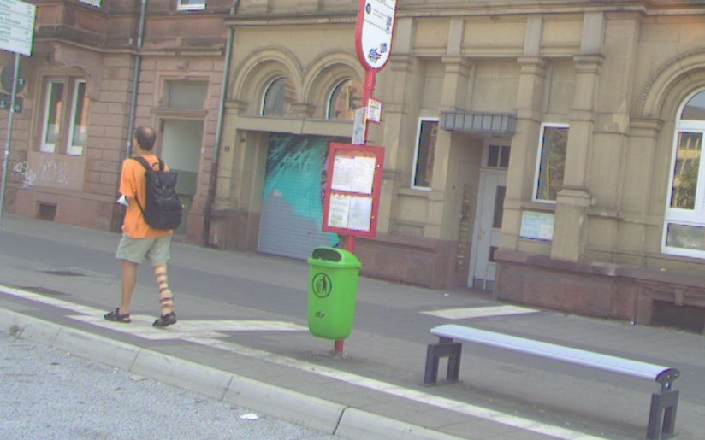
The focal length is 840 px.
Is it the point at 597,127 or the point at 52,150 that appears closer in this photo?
the point at 597,127

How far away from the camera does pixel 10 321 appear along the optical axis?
7.67 metres

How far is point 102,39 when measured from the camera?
21103mm

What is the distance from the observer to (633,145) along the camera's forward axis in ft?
42.4

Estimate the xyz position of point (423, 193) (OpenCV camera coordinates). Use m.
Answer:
(1.30, -0.46, 15.03)

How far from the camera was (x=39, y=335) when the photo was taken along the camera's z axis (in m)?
7.36

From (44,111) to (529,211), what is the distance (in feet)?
47.4

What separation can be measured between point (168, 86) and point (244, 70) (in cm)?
267

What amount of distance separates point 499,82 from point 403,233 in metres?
3.12

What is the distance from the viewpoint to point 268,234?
19.0 metres

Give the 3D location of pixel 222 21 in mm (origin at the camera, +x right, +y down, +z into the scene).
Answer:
(-2762, -4166, 19073)

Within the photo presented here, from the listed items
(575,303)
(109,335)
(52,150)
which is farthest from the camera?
(52,150)

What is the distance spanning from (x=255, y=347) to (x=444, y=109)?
8363 millimetres

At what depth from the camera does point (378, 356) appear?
7747mm

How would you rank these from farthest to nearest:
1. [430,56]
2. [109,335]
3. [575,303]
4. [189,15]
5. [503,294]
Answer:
[189,15], [430,56], [503,294], [575,303], [109,335]

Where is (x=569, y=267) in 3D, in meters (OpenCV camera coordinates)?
(3.43, 0.73, 12.99)

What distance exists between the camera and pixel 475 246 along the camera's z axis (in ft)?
51.1

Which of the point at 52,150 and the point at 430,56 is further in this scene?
the point at 52,150

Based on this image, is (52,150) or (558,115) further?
(52,150)

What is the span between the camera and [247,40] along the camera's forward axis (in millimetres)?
18531

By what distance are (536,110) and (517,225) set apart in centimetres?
190

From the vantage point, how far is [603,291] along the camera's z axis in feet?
41.6

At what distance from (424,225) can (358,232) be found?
7.95m
